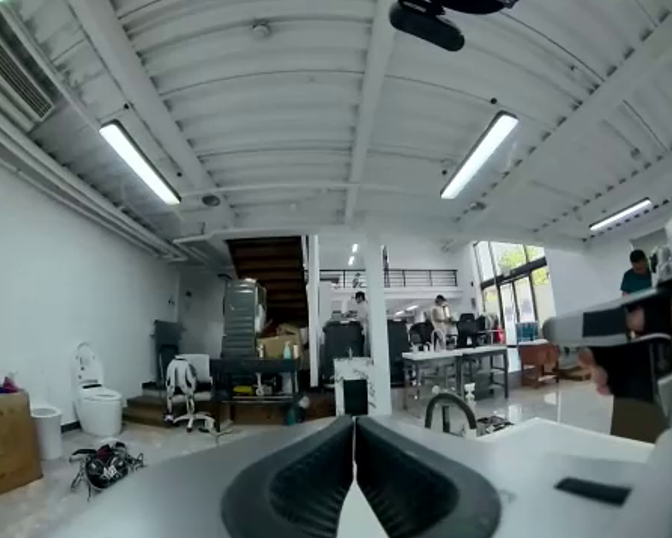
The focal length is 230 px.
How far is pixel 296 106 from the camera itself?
1865mm

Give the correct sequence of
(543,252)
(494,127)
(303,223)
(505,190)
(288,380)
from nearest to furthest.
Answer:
(494,127) < (505,190) < (288,380) < (303,223) < (543,252)

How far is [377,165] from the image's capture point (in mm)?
2617

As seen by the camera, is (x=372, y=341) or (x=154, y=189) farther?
(x=372, y=341)

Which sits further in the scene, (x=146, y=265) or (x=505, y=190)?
(x=146, y=265)

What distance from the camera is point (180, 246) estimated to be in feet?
12.466

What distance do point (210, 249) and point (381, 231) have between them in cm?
317.9

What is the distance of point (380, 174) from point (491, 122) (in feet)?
4.653

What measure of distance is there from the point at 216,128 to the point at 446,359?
3846mm

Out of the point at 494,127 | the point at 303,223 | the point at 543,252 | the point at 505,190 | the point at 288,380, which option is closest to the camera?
the point at 494,127

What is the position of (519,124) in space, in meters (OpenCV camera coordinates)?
(1.788, -1.545, 1.778)

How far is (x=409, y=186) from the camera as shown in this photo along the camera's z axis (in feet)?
9.712

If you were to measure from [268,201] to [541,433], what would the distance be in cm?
365.1

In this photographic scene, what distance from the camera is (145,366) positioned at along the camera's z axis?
311.5 centimetres

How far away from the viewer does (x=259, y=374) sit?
9.035 ft

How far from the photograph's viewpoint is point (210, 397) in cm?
250.4

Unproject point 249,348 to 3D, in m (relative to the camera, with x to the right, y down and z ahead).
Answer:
(-1.349, 1.196, 3.281)

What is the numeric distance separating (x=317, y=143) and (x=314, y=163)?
299 millimetres

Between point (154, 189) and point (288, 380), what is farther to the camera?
point (288, 380)

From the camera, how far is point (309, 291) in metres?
3.617

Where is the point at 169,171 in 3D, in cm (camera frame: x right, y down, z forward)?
(-196.8, -121.9, 238.7)

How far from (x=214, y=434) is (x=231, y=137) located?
129.46 inches

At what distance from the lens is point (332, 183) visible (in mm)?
2637
